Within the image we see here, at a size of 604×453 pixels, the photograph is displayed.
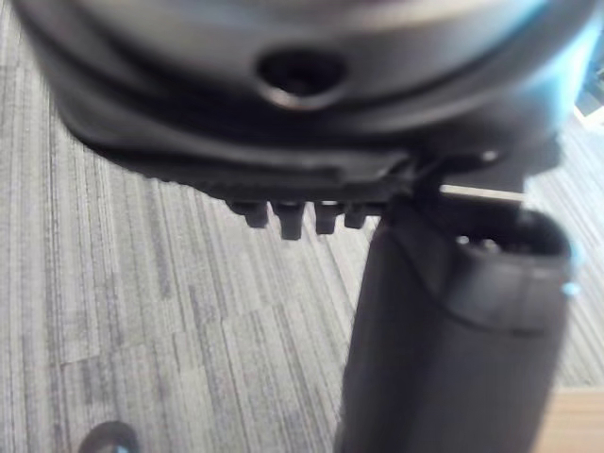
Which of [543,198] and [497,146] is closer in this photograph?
[497,146]

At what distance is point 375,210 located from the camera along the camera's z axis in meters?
0.09

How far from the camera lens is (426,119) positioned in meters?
0.05

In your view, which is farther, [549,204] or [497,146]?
[549,204]

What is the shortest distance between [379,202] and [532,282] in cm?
3.9

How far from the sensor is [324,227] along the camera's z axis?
151 millimetres

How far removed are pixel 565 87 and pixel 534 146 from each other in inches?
0.40

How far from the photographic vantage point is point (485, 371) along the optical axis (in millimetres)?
47

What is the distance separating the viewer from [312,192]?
6.6cm

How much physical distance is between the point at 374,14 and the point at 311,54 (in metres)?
0.01

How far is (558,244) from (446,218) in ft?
0.06

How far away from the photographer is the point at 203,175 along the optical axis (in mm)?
60

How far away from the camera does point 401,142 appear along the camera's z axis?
52 millimetres

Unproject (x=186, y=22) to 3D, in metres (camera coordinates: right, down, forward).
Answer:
(-0.018, -0.032, 0.040)

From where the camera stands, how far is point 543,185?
98.2cm

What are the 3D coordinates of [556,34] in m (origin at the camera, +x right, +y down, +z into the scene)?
(0.035, -0.030, 0.039)

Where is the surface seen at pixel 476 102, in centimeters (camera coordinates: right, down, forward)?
(2.8, -2.4, 4.7)

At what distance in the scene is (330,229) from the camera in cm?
15.3

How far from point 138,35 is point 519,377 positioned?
0.267 ft

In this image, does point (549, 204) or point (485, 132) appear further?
point (549, 204)

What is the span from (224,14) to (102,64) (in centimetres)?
2.3
